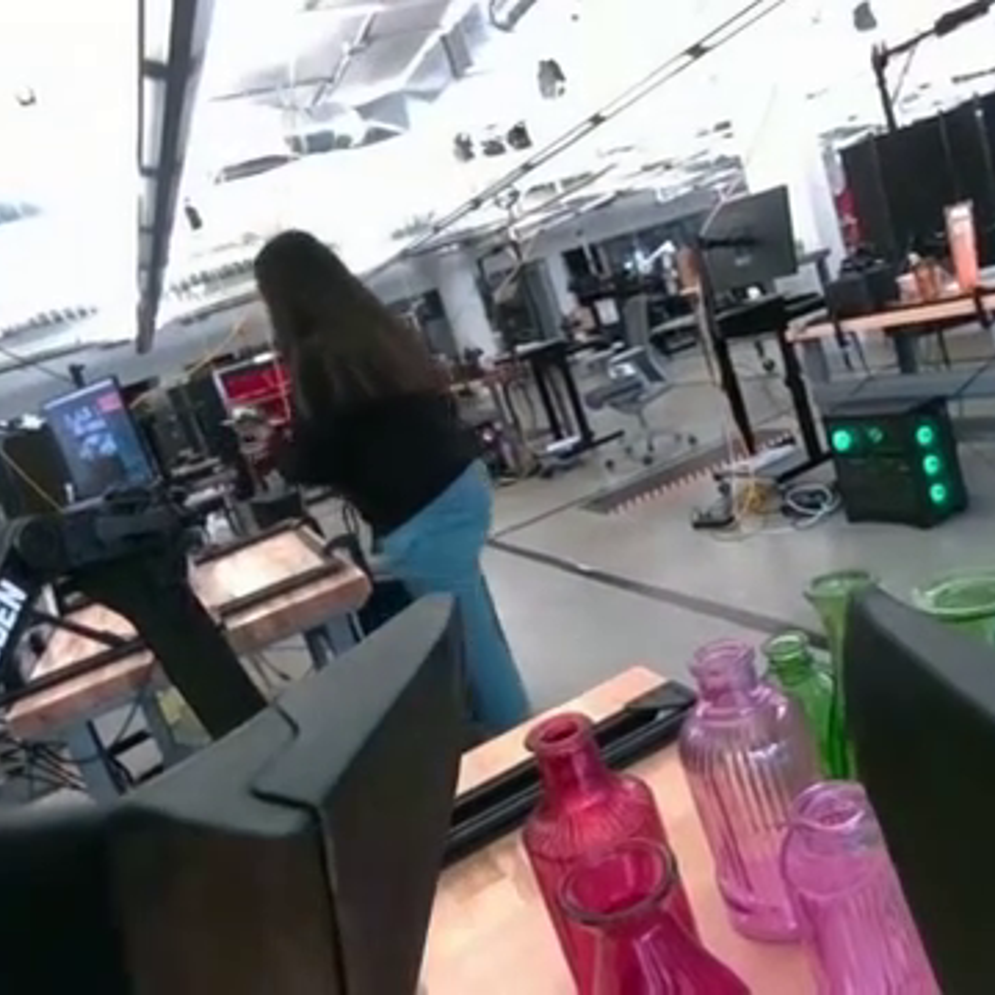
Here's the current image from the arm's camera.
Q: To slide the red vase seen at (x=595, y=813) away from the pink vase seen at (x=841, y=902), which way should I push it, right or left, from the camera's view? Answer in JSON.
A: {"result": "left"}
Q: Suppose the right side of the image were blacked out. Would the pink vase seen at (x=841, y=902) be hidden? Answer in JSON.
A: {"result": "yes"}
